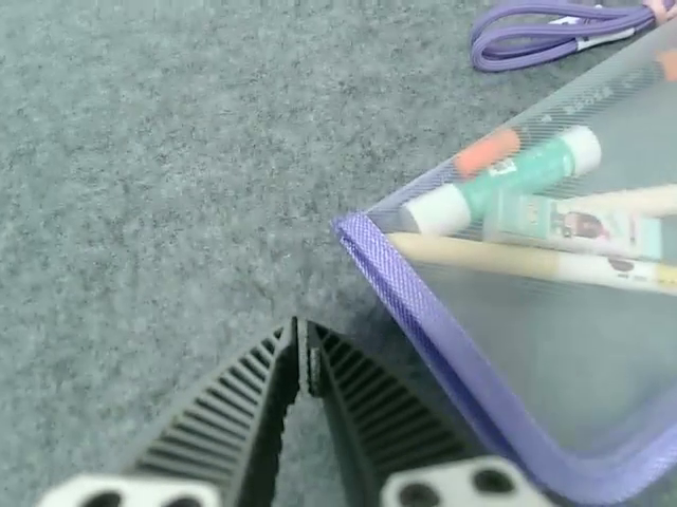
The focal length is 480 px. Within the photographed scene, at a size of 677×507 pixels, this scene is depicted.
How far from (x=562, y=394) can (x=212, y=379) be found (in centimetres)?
11.5

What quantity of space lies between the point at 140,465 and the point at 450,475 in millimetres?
50

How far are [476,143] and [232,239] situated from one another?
0.12 m

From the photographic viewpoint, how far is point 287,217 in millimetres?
214

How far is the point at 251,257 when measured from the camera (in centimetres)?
20.7

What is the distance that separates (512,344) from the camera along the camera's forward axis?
0.540 feet

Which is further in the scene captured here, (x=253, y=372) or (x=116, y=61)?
(x=116, y=61)

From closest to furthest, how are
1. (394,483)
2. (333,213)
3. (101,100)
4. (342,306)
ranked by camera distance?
1. (394,483)
2. (342,306)
3. (333,213)
4. (101,100)

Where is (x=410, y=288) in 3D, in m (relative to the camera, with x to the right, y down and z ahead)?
(0.023, 0.011, 0.150)

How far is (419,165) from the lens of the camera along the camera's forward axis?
0.22m

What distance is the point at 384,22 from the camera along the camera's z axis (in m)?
0.27

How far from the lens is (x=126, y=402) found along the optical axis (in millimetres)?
182

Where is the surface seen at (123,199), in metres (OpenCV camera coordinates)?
(-0.103, -0.026, 0.230)

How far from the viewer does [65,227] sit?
22.5cm

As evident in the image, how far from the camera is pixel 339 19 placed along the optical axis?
0.898 feet

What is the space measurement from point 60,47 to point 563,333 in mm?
317

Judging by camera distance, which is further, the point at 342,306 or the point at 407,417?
the point at 342,306
